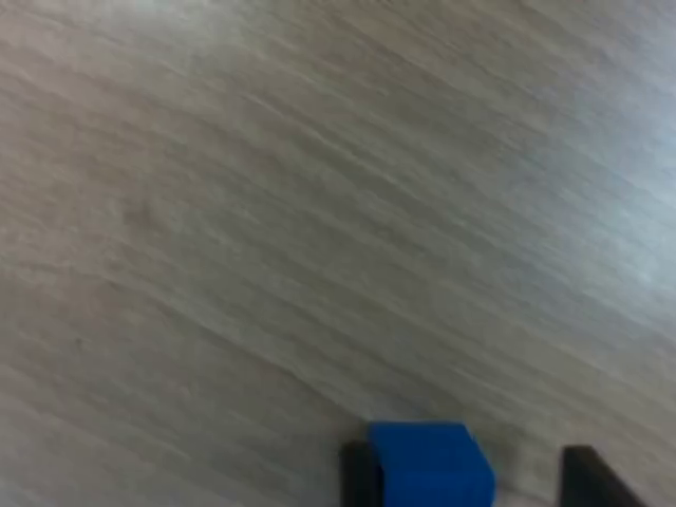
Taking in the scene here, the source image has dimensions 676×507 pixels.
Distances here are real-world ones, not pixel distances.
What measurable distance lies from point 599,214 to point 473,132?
39 millimetres

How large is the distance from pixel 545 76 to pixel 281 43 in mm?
65

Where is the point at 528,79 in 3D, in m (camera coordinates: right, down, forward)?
(0.047, -0.043, 0.159)

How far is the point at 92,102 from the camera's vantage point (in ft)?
0.503

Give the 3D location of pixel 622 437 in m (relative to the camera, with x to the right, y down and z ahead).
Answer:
(0.076, 0.049, 0.174)

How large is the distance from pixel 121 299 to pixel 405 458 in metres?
0.078

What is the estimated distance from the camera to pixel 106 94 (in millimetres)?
153

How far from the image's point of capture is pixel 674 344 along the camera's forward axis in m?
0.171

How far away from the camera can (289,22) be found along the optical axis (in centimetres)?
15.4

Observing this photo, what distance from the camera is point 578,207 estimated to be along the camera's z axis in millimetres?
165

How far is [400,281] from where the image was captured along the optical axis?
0.164 meters

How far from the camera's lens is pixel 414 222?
0.162 metres

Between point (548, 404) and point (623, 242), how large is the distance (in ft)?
0.152

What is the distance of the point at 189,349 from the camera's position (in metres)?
0.163

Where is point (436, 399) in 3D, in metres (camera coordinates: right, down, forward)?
(0.026, 0.038, 0.169)

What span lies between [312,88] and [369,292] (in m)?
0.052

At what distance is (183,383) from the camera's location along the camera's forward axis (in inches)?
6.47
